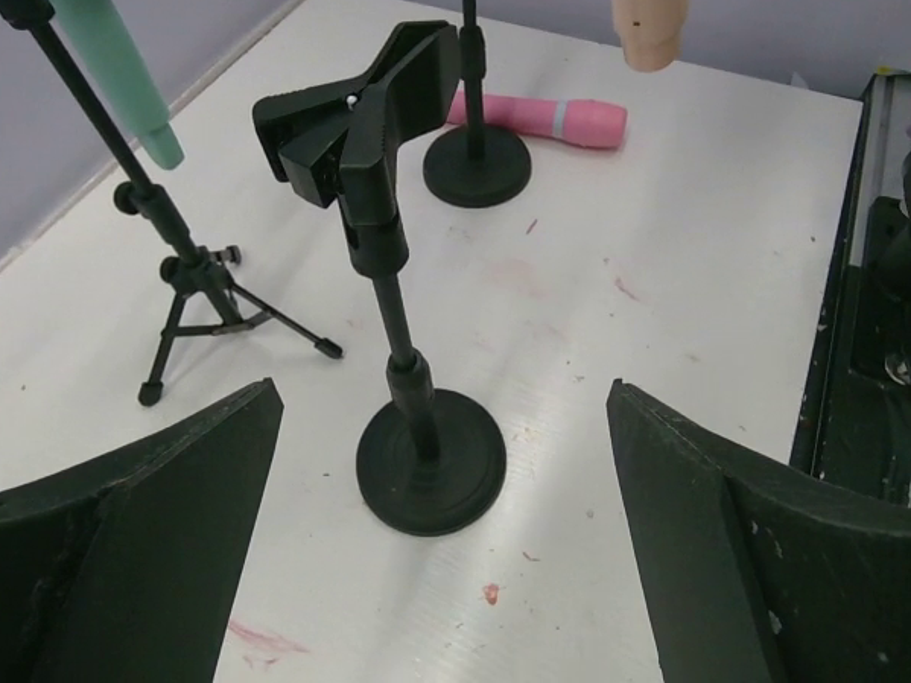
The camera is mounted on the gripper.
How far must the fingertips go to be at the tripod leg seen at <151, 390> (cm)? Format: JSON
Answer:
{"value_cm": 40.4}
